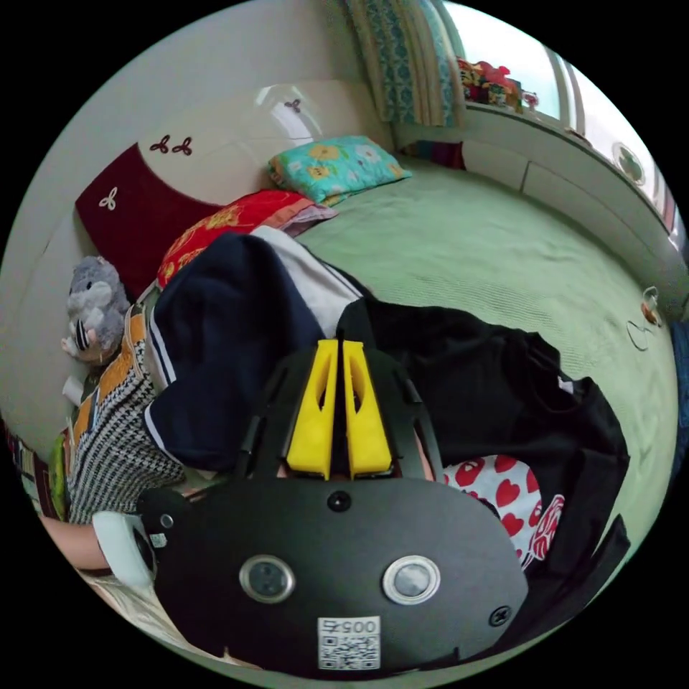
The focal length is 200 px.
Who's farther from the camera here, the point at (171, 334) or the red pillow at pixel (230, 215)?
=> That would be the red pillow at pixel (230, 215).
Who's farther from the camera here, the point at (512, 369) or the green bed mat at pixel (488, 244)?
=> That would be the green bed mat at pixel (488, 244).
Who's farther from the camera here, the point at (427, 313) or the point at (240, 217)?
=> That would be the point at (240, 217).
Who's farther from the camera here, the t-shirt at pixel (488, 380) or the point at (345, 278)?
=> That would be the point at (345, 278).
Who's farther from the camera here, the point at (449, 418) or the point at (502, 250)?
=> That would be the point at (502, 250).
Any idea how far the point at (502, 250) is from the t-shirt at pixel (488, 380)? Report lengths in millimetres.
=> I get 386 millimeters.
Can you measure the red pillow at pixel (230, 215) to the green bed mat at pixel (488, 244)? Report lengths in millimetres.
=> Estimated: 773 millimeters.
